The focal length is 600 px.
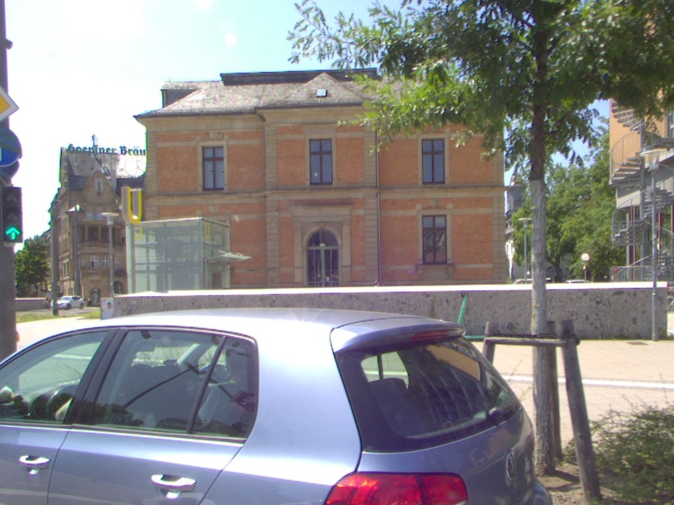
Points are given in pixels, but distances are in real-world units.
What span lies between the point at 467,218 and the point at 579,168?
2836 cm

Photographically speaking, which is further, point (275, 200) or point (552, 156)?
point (275, 200)

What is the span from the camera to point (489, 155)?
4743mm

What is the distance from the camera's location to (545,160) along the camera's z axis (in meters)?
4.51

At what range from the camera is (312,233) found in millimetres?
32808

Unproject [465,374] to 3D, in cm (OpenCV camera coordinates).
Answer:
(64, 58, 291)

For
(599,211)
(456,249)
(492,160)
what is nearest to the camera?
(492,160)

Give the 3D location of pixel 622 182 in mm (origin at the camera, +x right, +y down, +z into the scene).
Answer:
(14262, -3338, 29855)

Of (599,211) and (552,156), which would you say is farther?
(599,211)

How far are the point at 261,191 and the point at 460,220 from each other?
11.2m

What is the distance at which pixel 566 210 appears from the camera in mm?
78527

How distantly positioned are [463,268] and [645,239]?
9.00m

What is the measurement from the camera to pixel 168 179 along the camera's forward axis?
3430cm

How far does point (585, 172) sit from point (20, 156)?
8.14 metres

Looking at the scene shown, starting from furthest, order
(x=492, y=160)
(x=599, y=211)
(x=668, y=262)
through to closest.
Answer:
1. (x=599, y=211)
2. (x=668, y=262)
3. (x=492, y=160)

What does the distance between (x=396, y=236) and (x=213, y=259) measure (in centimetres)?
1173

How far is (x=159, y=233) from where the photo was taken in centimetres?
2488

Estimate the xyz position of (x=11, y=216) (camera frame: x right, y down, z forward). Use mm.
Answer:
(-4818, -499, 8980)

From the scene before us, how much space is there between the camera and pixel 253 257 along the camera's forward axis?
33609 mm

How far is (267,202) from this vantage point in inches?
1296

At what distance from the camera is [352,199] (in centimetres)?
3262

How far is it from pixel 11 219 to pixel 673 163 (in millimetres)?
31328

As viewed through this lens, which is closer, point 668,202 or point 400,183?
point 668,202
